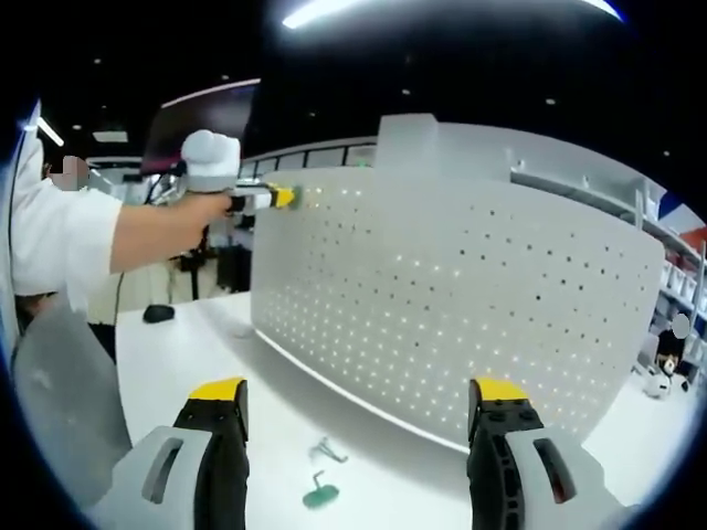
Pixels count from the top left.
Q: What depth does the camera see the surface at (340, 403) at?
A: The camera is 13.8 in from the surface at (340, 403).
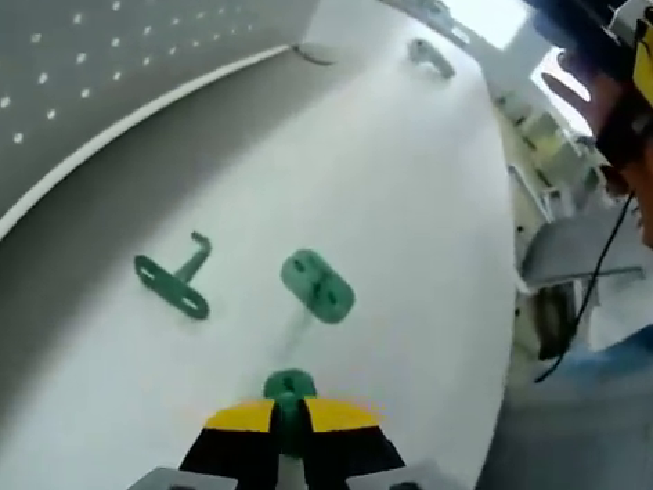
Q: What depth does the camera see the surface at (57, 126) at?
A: The camera is 4.2 in from the surface at (57, 126).
